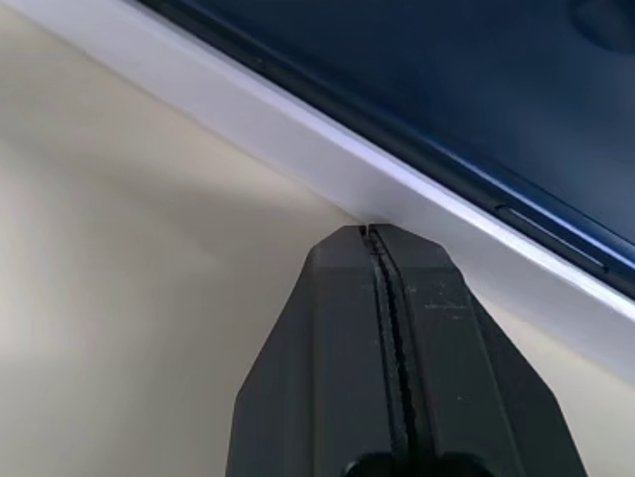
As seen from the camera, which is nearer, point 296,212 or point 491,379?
point 491,379

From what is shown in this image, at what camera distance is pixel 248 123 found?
9.4 centimetres

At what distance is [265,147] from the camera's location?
0.10m

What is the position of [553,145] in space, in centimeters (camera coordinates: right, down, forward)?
(3.1, -1.2, 9.0)

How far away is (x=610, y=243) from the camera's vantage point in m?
0.09

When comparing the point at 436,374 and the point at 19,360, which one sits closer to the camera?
the point at 436,374

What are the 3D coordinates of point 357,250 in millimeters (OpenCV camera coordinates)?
(5, 1, 83)

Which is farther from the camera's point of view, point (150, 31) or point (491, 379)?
point (150, 31)

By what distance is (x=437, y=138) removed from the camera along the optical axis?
0.09 metres

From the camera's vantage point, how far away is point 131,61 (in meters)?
0.10

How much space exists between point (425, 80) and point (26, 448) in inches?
2.76

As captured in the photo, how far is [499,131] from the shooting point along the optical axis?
89 mm

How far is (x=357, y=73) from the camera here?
8.8cm

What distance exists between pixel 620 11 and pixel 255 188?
0.204 feet

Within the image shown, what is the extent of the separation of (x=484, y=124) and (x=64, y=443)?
0.07m

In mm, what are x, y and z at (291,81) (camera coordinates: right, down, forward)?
(-3, -20, 87)

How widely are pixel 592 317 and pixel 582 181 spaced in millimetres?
18

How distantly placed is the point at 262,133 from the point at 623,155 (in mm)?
49

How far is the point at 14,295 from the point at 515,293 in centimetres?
7.0

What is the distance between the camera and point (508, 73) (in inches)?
3.64

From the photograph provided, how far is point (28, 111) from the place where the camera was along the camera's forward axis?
102 millimetres
